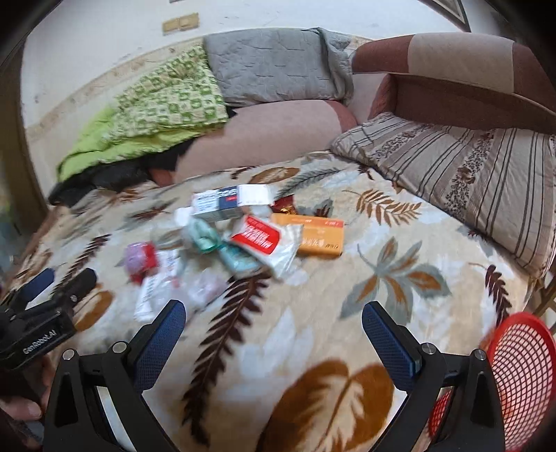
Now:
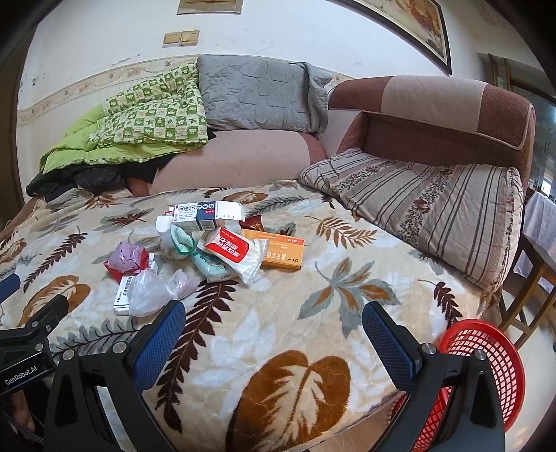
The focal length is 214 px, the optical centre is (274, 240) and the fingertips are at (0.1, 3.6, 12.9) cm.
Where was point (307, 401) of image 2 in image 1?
[344, 415]
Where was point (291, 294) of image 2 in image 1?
[331, 288]
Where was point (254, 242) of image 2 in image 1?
[287, 229]
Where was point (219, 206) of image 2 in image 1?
[242, 191]
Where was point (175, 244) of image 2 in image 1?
[195, 240]
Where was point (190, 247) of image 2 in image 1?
[213, 241]
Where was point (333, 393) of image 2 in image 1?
[373, 405]
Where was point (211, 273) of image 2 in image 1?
[238, 269]
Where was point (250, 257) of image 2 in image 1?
[282, 247]
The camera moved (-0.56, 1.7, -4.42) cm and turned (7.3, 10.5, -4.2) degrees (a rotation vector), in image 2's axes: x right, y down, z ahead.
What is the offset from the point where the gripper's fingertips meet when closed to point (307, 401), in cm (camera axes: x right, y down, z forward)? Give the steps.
Same point in image 1: (344, 415)
Lens distortion: too large to triangulate
Depth by eye ≈ 16.4 cm
Right of the camera ≈ 3.2 cm
Down from the camera ≈ 15.8 cm
From the fingertips = (right, down, depth) - fingertips = (3.2, 15.8, 16.4) - (0.1, 3.6, 12.9) = (3.1, 12.2, 3.5) cm
Would the fingertips close on that exact spot? no
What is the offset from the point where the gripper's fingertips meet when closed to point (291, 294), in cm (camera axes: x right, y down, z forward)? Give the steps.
Same point in image 1: (331, 288)
Lens distortion: small
Corrected for the turn = (331, 288) rotated by (-7.3, -10.5, 4.2) degrees = (287, 318)
Parallax in y = 318 - 294 = 24 px
Pixels from centre = 318 - 240 = 78 px
Depth = (focal length · move down - pixels from centre · move ahead) / parallax = (214 · 1.7 - 78 · (-4.42)) / 24 = (363.8 - (-344.76)) / 24 = 708.56 / 24 = 29.5 cm
Right of the camera ≈ 2.5 cm
Down from the camera ≈ 7.7 cm
From the fingertips = (right, down, depth) - fingertips = (2.5, 7.7, 29.5) - (0.1, 3.6, 12.9) = (2.4, 4.1, 16.6) cm
Would the fingertips close on that exact spot? no
